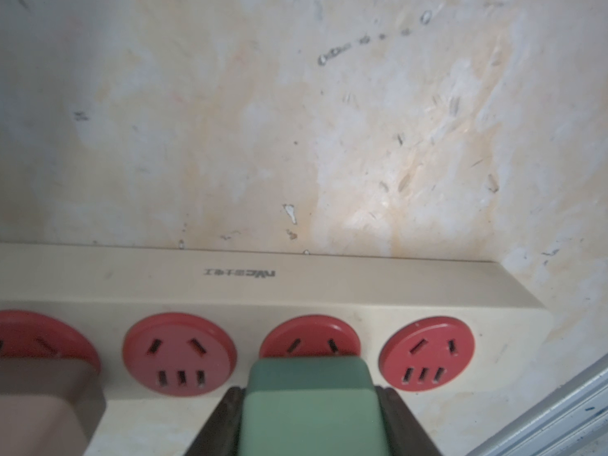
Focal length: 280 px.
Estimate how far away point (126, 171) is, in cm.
8.8
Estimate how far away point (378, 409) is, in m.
0.078
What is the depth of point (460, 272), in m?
0.110
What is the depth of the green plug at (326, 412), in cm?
7.8
